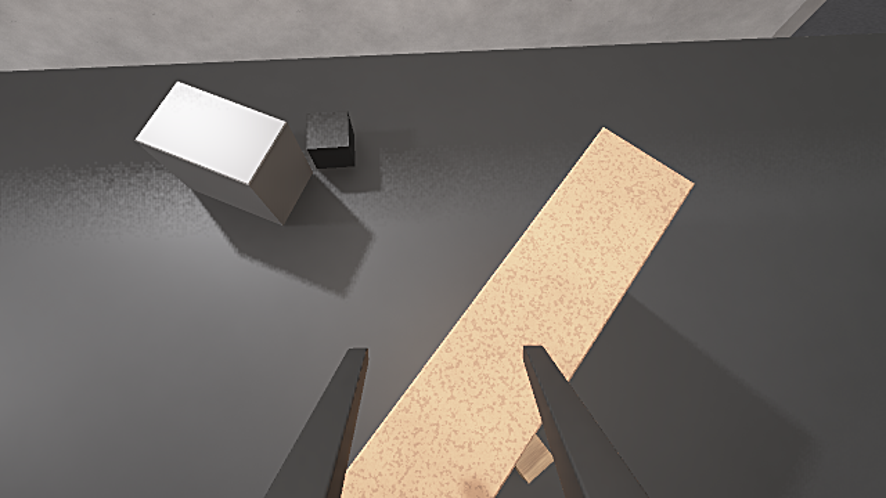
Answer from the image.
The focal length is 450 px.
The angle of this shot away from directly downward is 18 deg.
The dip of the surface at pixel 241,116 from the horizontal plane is 0 deg.
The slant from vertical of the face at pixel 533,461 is 90 deg.
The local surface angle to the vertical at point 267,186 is 0 deg.
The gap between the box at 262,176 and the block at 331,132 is 4 millimeters.
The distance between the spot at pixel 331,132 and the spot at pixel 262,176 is 75 millimeters.
